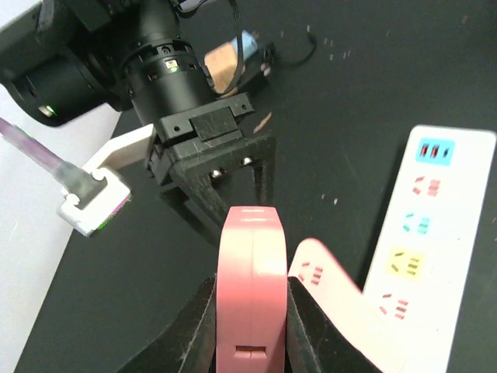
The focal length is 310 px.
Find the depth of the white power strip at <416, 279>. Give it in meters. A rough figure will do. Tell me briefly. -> In camera coordinates, the white power strip at <416, 279> has a depth of 0.28 metres.
